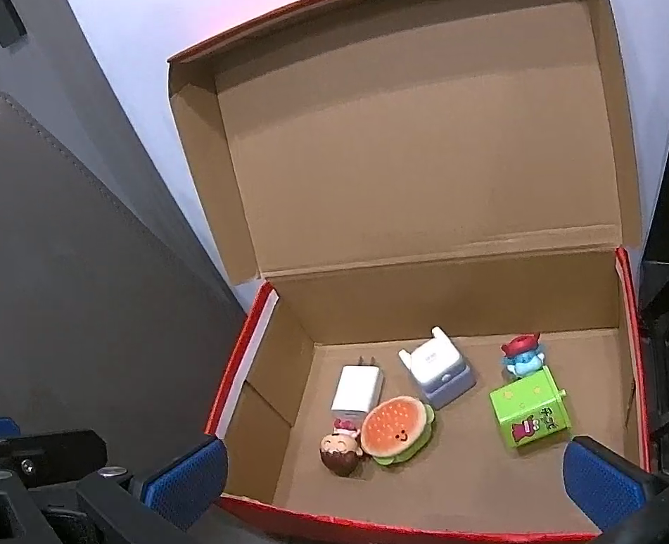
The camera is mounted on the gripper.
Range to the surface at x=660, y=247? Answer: 42.8 centimeters
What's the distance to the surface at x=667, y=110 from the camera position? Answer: 34.0 centimeters
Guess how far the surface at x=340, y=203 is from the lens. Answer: 43.2 centimeters
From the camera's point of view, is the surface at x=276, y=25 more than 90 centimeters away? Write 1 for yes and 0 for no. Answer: 0
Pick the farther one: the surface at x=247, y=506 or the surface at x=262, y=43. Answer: The surface at x=262, y=43
